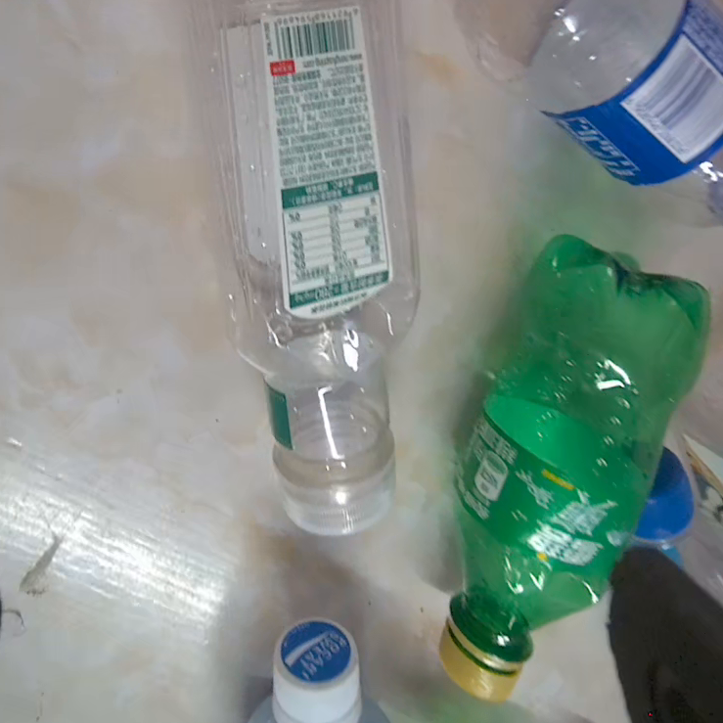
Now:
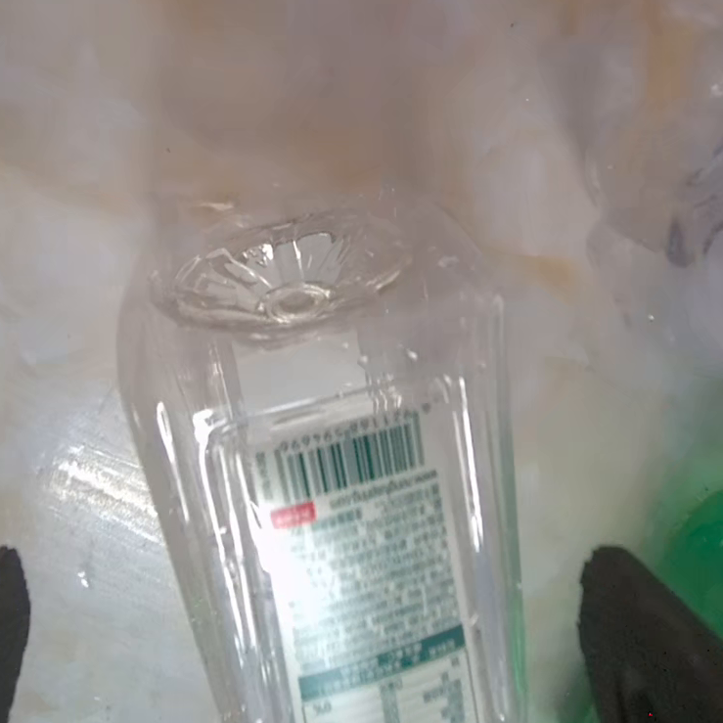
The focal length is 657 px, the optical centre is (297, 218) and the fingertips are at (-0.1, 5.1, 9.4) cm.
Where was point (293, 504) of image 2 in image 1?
[282, 60]
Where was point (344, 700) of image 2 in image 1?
[307, 214]
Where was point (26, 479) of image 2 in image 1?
[79, 182]
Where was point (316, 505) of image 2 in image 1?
[295, 63]
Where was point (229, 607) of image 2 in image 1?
[242, 134]
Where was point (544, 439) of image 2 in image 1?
[438, 199]
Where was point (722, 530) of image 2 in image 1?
[556, 253]
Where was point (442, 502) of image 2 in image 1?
[365, 77]
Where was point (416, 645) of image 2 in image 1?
[350, 179]
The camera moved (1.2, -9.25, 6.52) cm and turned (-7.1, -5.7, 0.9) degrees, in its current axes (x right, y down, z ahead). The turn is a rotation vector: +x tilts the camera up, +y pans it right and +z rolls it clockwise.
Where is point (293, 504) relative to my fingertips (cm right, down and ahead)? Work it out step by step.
Match in image 1: (282, 60)
Lens distortion: small
With the camera's turn undone = (282, 60) rotated by (7.1, 5.7, -0.9) degrees = (345, -30)
Shift in y = -30 - 504 = -534 px
Pixels from centre = -30 - 218 = -248 px
Depth = (focal length * move down - pixels from centre * move ahead) / shift = (657 * (-9.25) - (-248) * 6.52) / (-534) = (-6077.25 - (-1616.96)) / (-534) = -4460.29 / (-534) = 8.4 cm
Right of the camera ≈ -0.1 cm
Down from the camera ≈ 3.4 cm
Offset = (right, down, depth) - fingertips = (-0.1, 3.4, 8.4) - (-0.1, 5.1, 9.4) = (0.0, -1.7, -1.0) cm
Between the fingers? no
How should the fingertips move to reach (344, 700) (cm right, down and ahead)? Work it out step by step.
Match in image 1: (307, 214)
Lens distortion: small
With the camera's turn undone = (307, 214) rotated by (7.1, 5.7, -0.9) degrees = (372, 131)
Shift in y = 131 - 700 = -569 px
Pixels from centre = 131 - 218 = -87 px
Depth = (focal length * move down - pixels from centre * move ahead) / shift = (657 * (-9.25) - (-87) * 6.52) / (-569) = (-6077.25 - (-567.24)) / (-569) = -5510.01 / (-569) = 9.7 cm
Right of the camera ≈ 0.7 cm
Down from the camera ≈ 6.7 cm
Offset = (right, down, depth) - fingertips = (0.7, 6.7, 9.7) - (-0.1, 5.1, 9.4) = (0.8, 1.6, 0.3) cm
Between the fingers? maybe
